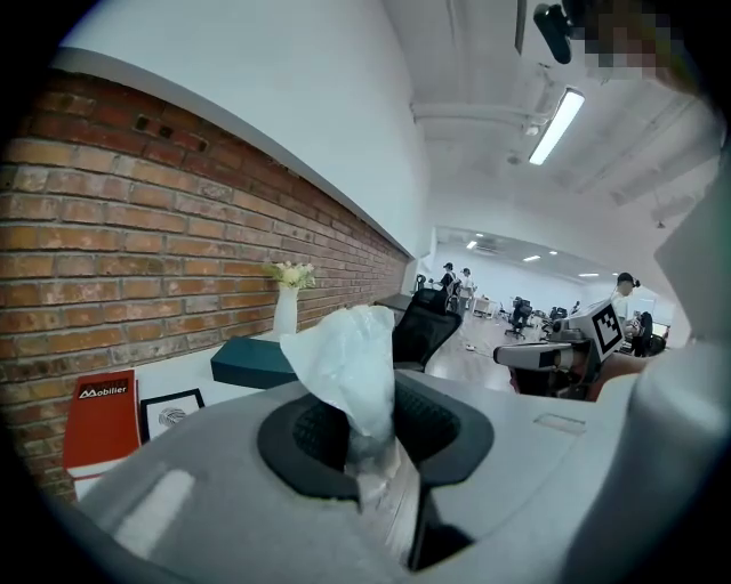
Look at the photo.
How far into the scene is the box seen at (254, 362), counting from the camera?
1.3 ft
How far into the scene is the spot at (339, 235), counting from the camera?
3.4 ft
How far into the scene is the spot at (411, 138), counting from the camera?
4.7 ft
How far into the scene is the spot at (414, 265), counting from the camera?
9.9 ft
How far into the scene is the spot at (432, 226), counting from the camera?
9.3 ft
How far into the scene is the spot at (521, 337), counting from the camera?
12.5 ft
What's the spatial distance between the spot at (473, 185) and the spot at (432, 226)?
3.5 ft
